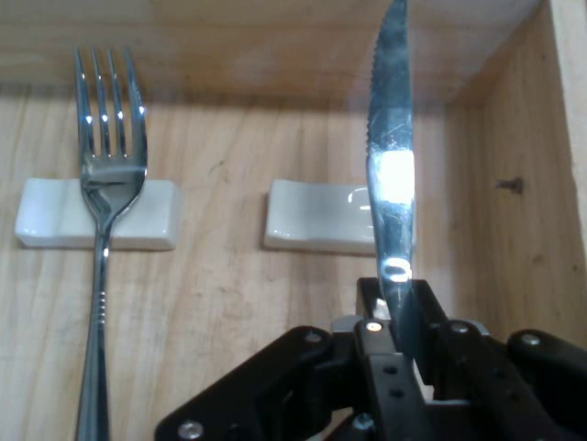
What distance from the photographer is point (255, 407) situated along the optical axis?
110mm

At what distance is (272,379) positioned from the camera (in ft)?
0.389

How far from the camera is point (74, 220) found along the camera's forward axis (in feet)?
0.909

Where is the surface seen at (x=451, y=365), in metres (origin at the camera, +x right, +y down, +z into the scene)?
(0.035, 0.033, 0.125)

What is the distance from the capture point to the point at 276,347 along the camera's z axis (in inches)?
5.20

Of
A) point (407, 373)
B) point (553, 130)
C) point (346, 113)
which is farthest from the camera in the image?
point (346, 113)

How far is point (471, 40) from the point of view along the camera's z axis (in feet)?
0.896

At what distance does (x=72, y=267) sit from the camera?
28.5cm

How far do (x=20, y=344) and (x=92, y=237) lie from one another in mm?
61

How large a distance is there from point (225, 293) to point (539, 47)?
0.606 feet

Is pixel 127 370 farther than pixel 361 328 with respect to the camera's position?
Yes

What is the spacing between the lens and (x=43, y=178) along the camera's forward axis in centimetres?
30.2

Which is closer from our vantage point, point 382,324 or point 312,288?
point 382,324

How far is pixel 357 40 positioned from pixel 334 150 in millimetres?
60

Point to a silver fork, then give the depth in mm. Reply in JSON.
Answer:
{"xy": [109, 197], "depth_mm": 276}

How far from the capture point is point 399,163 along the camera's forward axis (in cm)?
17.7

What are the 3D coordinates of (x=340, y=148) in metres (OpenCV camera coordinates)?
(0.026, -0.040, 0.311)

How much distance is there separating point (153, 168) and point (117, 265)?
57mm
